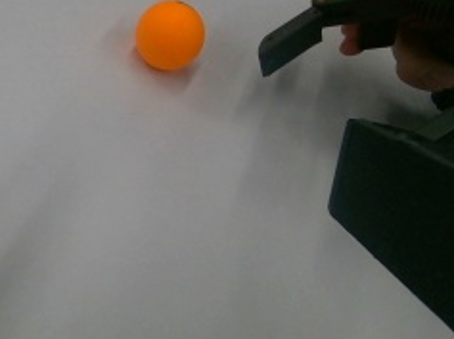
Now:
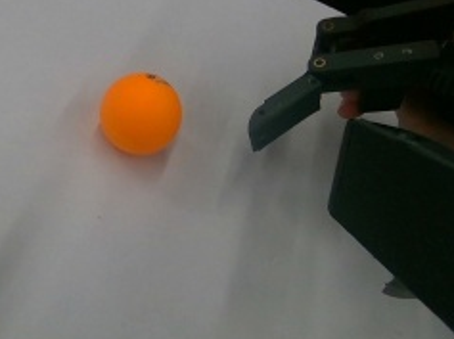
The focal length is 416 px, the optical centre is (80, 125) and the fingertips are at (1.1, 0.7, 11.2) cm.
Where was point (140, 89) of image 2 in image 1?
[170, 12]
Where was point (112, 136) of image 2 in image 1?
[145, 55]
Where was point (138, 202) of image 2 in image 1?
[167, 107]
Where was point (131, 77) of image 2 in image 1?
[162, 3]
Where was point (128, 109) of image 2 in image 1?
[159, 31]
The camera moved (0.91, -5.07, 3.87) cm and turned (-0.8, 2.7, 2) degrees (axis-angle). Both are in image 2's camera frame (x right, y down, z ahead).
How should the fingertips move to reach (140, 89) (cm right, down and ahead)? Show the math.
In image 1: (170, 12)
Lens distortion: small
Corrected for the turn = (170, 12) rotated by (0.8, -2.7, -2) degrees = (146, 4)
Shift in y = 4 - 89 = -85 px
Pixels from centre = 4 - 125 = -121 px
Depth = (focal length * move down - pixels from centre * move ahead) / shift = (416 * (-5.07) - (-121) * 3.87) / (-85) = (-2109.12 - (-468.27)) / (-85) = -1640.85 / (-85) = 19.3 cm
Right of the camera = (x - centre x) * depth / focal length = (140 - 80) * 19.3 / 416 = 2.8 cm
Down from the camera = (y - centre y) * depth / focal length = (89 - 125) * 19.3 / 416 = -1.7 cm
From the fingertips = (right, down, depth) - fingertips = (2.8, -1.7, 19.3) - (1.1, 0.7, 11.2) = (1.7, -2.4, 8.1) cm
If I closed now, would that point be between the fingertips? no
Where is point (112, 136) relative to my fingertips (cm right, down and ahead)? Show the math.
In image 1: (145, 55)
Lens distortion: small
Corrected for the turn = (145, 55) rotated by (0.8, -2.7, -2) degrees = (123, 48)
Shift in y = 48 - 136 = -88 px
Pixels from centre = 48 - 125 = -77 px
Depth = (focal length * move down - pixels from centre * move ahead) / shift = (416 * (-5.07) - (-77) * 3.87) / (-88) = (-2109.12 - (-297.99)) / (-88) = -1811.13 / (-88) = 20.6 cm
Right of the camera = (x - centre x) * depth / focal length = (112 - 80) * 20.6 / 416 = 1.6 cm
Down from the camera = (y - centre y) * depth / focal length = (136 - 125) * 20.6 / 416 = 0.5 cm
From the fingertips = (right, down, depth) - fingertips = (1.6, 0.5, 20.6) - (1.1, 0.7, 11.2) = (0.5, -0.2, 9.4) cm
If I closed now, would that point be between the fingertips? no
